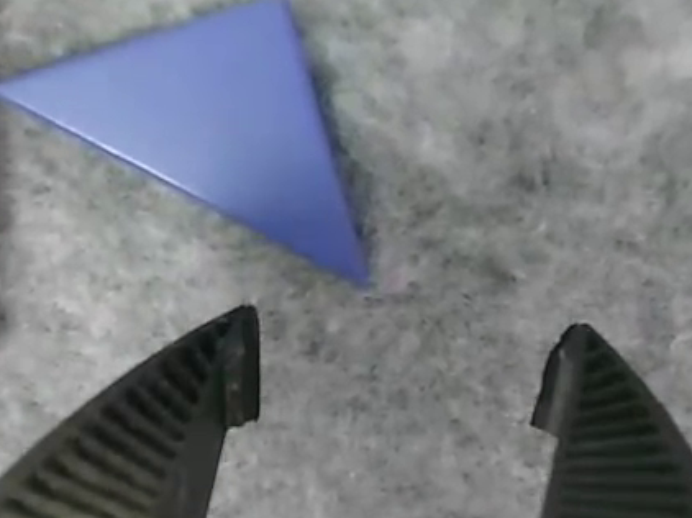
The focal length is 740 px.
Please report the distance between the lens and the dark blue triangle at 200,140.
It's about 11.6 centimetres away.
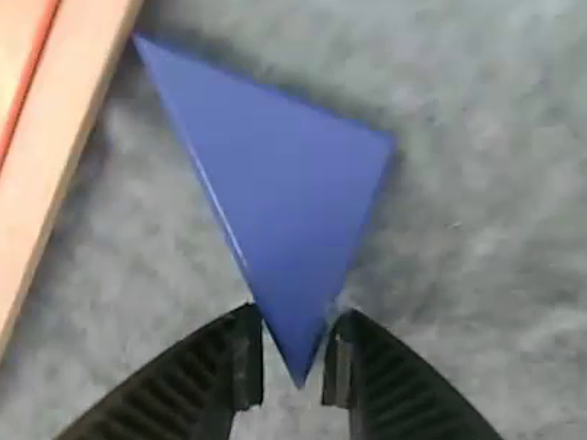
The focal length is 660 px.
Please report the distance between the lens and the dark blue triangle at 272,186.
It's about 11.5 centimetres away.
